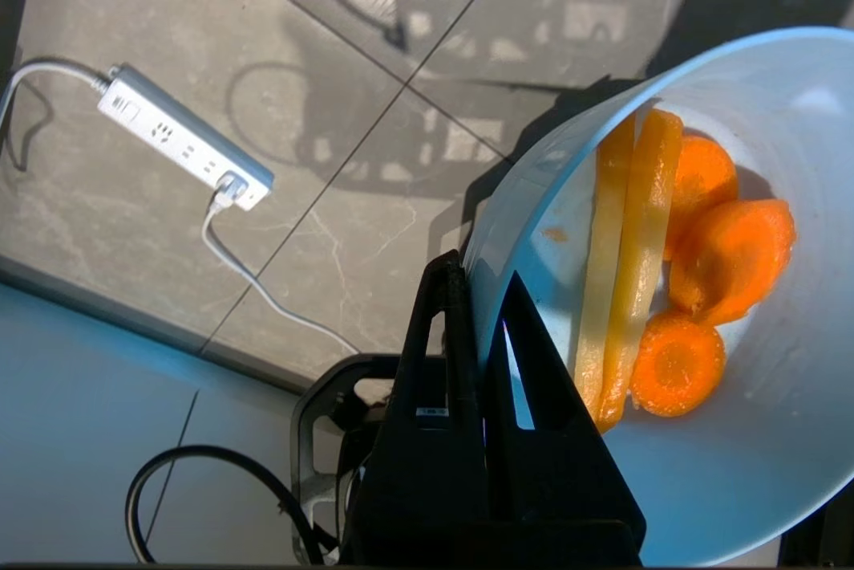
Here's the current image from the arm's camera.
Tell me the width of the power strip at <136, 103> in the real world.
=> 62 millimeters.
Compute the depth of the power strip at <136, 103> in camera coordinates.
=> 596 millimeters.
